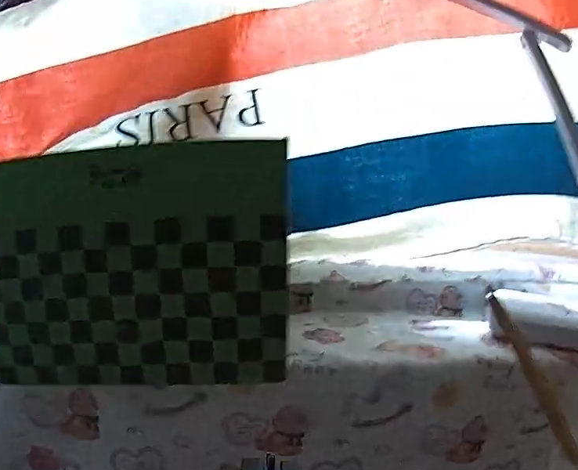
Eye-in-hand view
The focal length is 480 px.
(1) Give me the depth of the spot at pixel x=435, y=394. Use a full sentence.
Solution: In camera coordinates, the spot at pixel x=435, y=394 has a depth of 29.0 cm.
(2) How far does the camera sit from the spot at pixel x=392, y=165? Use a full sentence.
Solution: The spot at pixel x=392, y=165 sits 39.2 cm from the camera.
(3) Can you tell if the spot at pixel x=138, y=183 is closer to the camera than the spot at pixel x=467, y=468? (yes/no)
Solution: Yes
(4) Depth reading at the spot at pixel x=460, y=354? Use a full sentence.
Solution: Relative to the camera, the spot at pixel x=460, y=354 sits at a depth of 29.9 cm.
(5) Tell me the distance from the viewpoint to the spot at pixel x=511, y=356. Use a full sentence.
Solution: The camera sees the spot at pixel x=511, y=356 at a depth of 29.9 cm.
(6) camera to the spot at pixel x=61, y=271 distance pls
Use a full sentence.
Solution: The depth of the spot at pixel x=61, y=271 is 23.6 cm.
